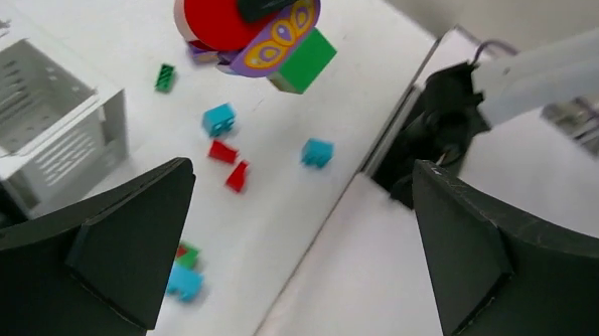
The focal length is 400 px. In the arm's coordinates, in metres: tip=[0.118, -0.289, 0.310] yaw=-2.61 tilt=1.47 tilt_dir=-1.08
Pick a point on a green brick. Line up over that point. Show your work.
Green brick: at (312, 56)
Spot straight below the gripper: (197, 290)
Offset right in the image ≈ 0.011 m
Offset up in the image ≈ 0.074 m
Image right, in the arm's axes = (cos(yaw), sin(yaw)) = (cos(-2.61), sin(-2.61)) = (-0.862, -0.507)
Image up, in the arm's axes = (-sin(yaw), cos(yaw)) = (0.507, -0.862)
Move = offset right × image right + offset up × image up = 0.011 × (-0.862, -0.507) + 0.074 × (0.507, -0.862) = (0.028, -0.069) m
Target = tip + move = (0.118, -0.289) + (0.028, -0.069) = (0.146, -0.358) m
Length of the move = √(0.028² + (-0.069)²) = 0.074 m
Lined up before moving (within 0.02 m)? 0.074 ≥ 0.02, so no
